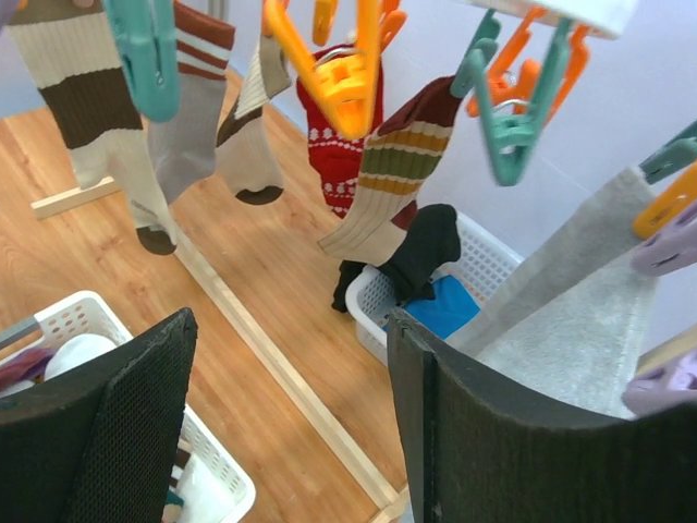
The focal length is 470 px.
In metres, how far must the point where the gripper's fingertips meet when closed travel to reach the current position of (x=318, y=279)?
0.559

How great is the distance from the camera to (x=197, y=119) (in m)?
0.447

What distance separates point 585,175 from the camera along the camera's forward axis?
1.986ft

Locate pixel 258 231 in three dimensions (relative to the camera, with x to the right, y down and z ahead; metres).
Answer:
(-0.143, -0.047, 0.730)

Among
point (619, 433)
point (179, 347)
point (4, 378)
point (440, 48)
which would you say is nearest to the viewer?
point (619, 433)

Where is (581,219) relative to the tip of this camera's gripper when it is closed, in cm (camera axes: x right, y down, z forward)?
(15.9, -4.4, 14.9)

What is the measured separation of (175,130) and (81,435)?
0.424 m

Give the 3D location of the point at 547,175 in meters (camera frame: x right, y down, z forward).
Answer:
(0.260, -0.113, 0.636)

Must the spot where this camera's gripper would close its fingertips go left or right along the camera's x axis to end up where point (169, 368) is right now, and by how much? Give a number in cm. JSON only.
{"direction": "left", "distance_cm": 2.8}

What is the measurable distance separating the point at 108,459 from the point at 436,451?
6.2 centimetres

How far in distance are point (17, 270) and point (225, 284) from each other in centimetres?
27.1

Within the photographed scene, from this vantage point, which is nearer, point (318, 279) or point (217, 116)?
point (217, 116)

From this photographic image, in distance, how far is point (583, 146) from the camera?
0.589 meters

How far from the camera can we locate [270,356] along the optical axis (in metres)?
0.571

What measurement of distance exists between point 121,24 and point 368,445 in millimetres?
539

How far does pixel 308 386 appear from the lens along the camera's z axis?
1.822 feet

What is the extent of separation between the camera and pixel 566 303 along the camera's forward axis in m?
0.268

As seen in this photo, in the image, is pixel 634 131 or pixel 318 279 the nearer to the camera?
pixel 634 131

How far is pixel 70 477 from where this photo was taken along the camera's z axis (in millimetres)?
67

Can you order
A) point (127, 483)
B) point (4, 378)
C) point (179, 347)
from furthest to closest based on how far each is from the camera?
1. point (4, 378)
2. point (179, 347)
3. point (127, 483)

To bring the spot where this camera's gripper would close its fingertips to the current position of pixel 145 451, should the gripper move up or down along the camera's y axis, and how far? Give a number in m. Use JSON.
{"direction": "down", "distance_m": 0.023}

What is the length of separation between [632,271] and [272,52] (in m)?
0.312

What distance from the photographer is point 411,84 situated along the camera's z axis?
27.99 inches

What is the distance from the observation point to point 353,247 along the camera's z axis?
21.70 inches

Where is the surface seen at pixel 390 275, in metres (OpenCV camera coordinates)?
(0.051, 0.017, 0.597)

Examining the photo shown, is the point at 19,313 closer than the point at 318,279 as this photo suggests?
Yes

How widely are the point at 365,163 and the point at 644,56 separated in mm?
322
